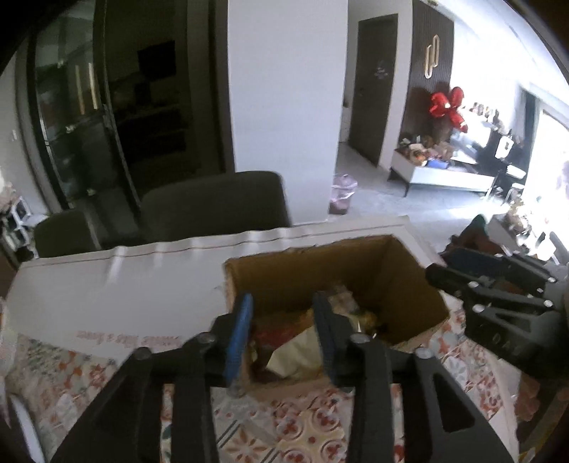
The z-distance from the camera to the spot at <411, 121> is 1801 mm.
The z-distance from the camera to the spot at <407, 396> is 53 mm.
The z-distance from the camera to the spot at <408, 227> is 531 mm.
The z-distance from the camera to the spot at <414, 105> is 1658 mm.
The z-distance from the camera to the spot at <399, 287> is 282 mm.
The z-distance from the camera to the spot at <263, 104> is 942 mm.
